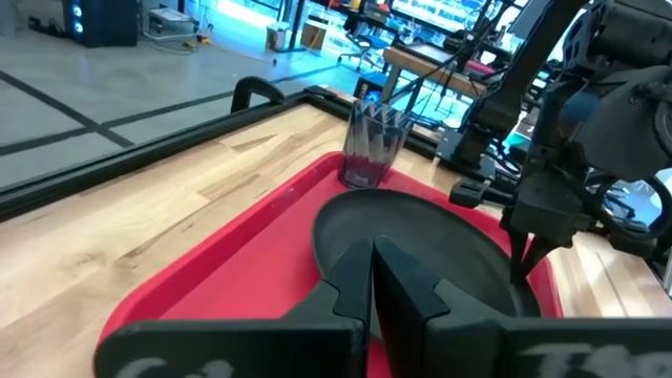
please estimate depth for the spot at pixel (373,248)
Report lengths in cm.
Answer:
Its depth is about 9.6 centimeters.
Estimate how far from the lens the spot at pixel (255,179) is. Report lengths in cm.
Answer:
Estimated at 45.3 centimeters.
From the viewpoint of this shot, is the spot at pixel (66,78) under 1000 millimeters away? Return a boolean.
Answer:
false
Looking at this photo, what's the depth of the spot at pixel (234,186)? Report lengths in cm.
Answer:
I'd say 42.6 centimeters.
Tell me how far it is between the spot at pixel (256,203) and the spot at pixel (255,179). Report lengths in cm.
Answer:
Around 8.4 centimeters.
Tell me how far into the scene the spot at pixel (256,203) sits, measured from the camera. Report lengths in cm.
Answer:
Maybe 37.7 centimeters.
